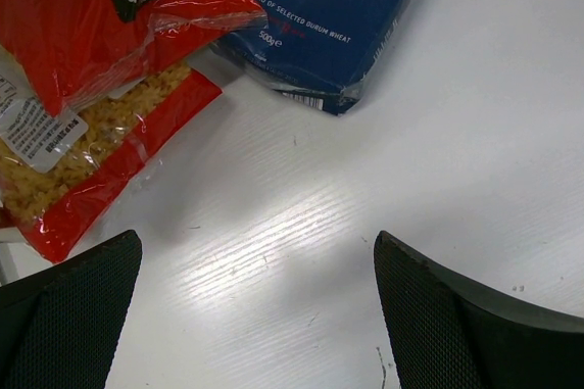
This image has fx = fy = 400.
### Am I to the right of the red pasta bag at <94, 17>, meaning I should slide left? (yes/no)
yes

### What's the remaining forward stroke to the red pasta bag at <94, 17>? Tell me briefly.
Roughly 14 cm.

